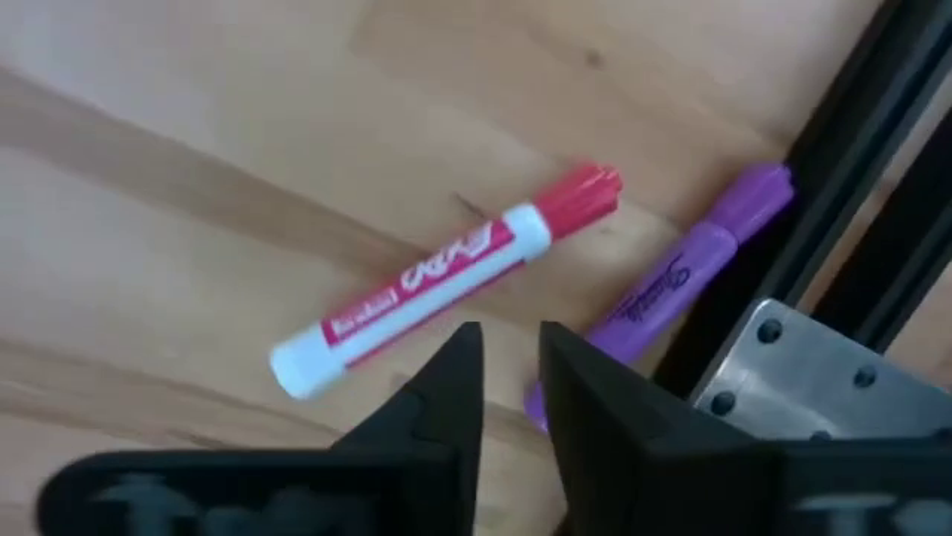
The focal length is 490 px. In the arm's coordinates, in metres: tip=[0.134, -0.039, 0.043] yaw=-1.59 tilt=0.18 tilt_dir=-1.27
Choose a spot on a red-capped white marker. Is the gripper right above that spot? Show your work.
Red-capped white marker: at (445, 283)
Spot straight below the gripper: (487, 288)
Gap right in the image ≈ -0.012 m
Gap up in the image ≈ 0.003 m
Image right, in the arm's axes = (cos(yaw), sin(yaw)) = (cos(-1.59), sin(-1.59)) = (-0.019, -1.000)
Image up, in the arm's axes = (-sin(yaw), cos(yaw)) = (1.000, -0.019)
Move = gap right × image right + gap up × image up = -0.012 × (-0.019, -1.000) + 0.003 × (1.000, -0.019) = (0.003, 0.012) m
Target = tip + move = (0.134, -0.039) + (0.003, 0.012) = (0.137, -0.027) m
Length of the move = √(0.003² + 0.012²) = 0.012 m
Lined up (within 0.02 m)? 0.012 < 0.02, so yes
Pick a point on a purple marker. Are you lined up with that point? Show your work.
Purple marker: at (692, 276)
Spot straight below the gripper: (487, 288)
Gap right in the image ≈ 0.066 m
Gap up in the image ≈ 0.001 m
Image right, in the arm's axes = (cos(yaw), sin(yaw)) = (cos(-1.59), sin(-1.59)) = (-0.019, -1.000)
Image up, in the arm's axes = (-sin(yaw), cos(yaw)) = (1.000, -0.019)
Move = gap right × image right + gap up × image up = 0.066 × (-0.019, -1.000) + 0.001 × (1.000, -0.019) = (0.000, -0.066) m
Target = tip + move = (0.134, -0.039) + (0.000, -0.066) = (0.134, -0.105) m
Length of the move = √(0.000² + (-0.066)²) = 0.066 m
Lined up (within 0.02 m)? 0.066 ≥ 0.02, so no
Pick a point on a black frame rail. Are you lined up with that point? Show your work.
Black frame rail: at (862, 164)
Spot straight below the gripper: (487, 288)
Gap right in the image ≈ 0.120 m
Gap up in the image ≈ 0.035 m
Image right, in the arm's axes = (cos(yaw), sin(yaw)) = (cos(-1.59), sin(-1.59)) = (-0.019, -1.000)
Image up, in the arm's axes = (-sin(yaw), cos(yaw)) = (1.000, -0.019)
Move = gap right × image right + gap up × image up = 0.120 × (-0.019, -1.000) + 0.035 × (1.000, -0.019) = (0.033, -0.121) m
Target = tip + move = (0.134, -0.039) + (0.033, -0.121) = (0.167, -0.160) m
Length of the move = √(0.033² + (-0.121)²) = 0.125 m
Lined up (within 0.02 m)? 0.125 ≥ 0.02, so no
